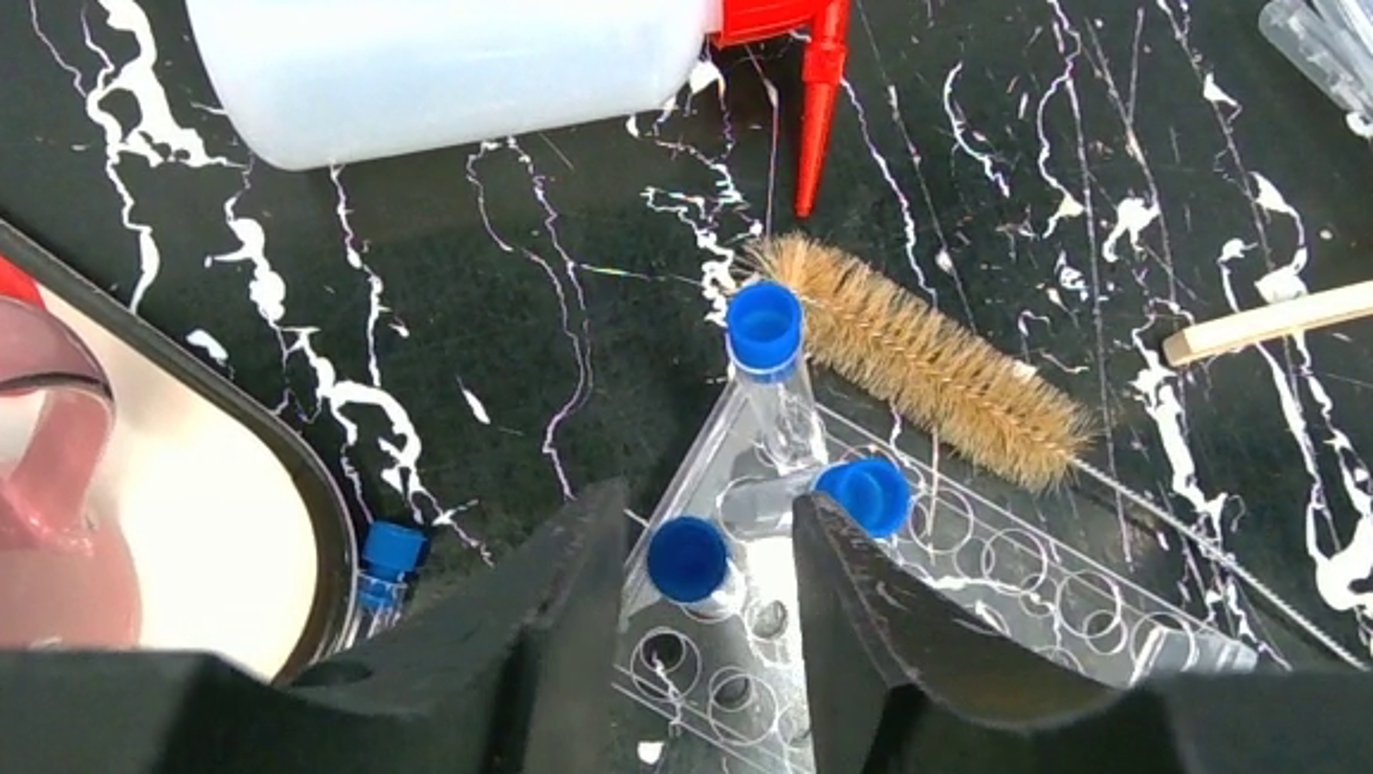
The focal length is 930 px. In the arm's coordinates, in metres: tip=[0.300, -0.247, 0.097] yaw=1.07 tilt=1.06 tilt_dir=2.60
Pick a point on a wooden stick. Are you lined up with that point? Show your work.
Wooden stick: pixel (1359, 301)
Going straight down, the gripper lands at: (705, 516)
Gap right in the image ≈ 0.176 m
Gap up in the image ≈ 0.062 m
Image right, in the arm's axes = (cos(yaw), sin(yaw)) = (cos(1.07), sin(1.07)) = (0.480, 0.877)
Image up, in the arm's axes = (-sin(yaw), cos(yaw)) = (-0.877, 0.480)
Move = gap right · image right + gap up · image up = 0.176 · (0.480, 0.877) + 0.062 · (-0.877, 0.480) = (0.030, 0.184) m
Goal = tip + move = (0.300, -0.247) + (0.030, 0.184) = (0.330, -0.063) m
Length of the move = √(0.030² + 0.184²) = 0.186 m
Lined up (within 0.02 m)? 0.186 ≥ 0.02, so no
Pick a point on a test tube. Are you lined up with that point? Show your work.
Test tube: pixel (760, 313)
Going straight down, the gripper lands at: (705, 516)
Gap right in the image ≈ 0.008 m
Gap up in the image ≈ 0.033 m
Image right, in the arm's axes = (cos(yaw), sin(yaw)) = (cos(1.07), sin(1.07)) = (0.480, 0.877)
Image up, in the arm's axes = (-sin(yaw), cos(yaw)) = (-0.877, 0.480)
Move = gap right · image right + gap up · image up = 0.008 · (0.480, 0.877) + 0.033 · (-0.877, 0.480) = (-0.025, 0.023) m
Goal = tip + move = (0.300, -0.247) + (-0.025, 0.023) = (0.275, -0.224) m
Length of the move = √((-0.025)² + 0.023²) = 0.034 m
Lined up (within 0.02 m)? 0.034 ≥ 0.02, so no
